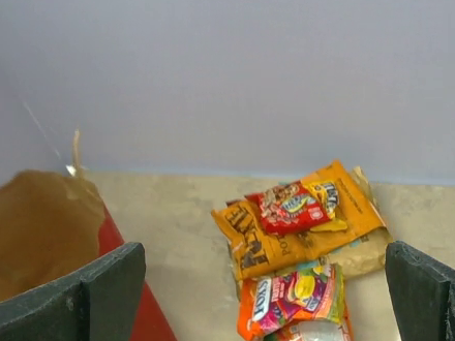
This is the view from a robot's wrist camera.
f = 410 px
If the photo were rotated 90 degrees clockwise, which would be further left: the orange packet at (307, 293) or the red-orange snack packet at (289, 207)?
the orange packet
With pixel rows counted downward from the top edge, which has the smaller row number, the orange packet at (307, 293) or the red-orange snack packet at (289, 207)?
the red-orange snack packet
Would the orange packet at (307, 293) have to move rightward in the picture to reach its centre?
no
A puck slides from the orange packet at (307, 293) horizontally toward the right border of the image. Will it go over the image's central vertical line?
no
